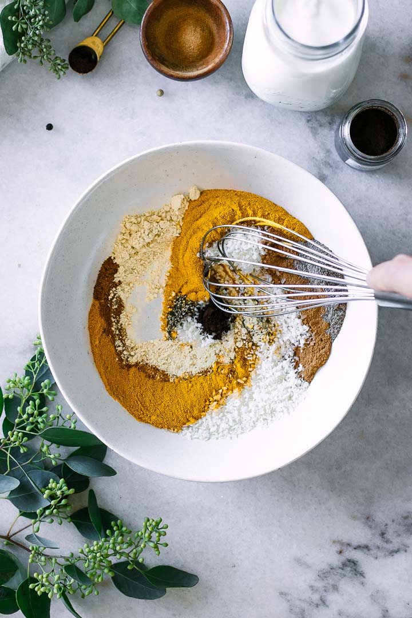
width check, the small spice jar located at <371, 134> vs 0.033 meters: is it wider Yes
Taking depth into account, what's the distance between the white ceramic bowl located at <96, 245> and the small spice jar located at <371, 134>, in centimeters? 20.5 centimeters
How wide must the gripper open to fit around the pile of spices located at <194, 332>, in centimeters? 17.5 centimeters
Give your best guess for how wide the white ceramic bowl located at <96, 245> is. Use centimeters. 23.3 centimeters
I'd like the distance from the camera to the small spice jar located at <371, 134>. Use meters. 0.542 meters
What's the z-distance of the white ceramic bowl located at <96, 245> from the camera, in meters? 0.554 meters
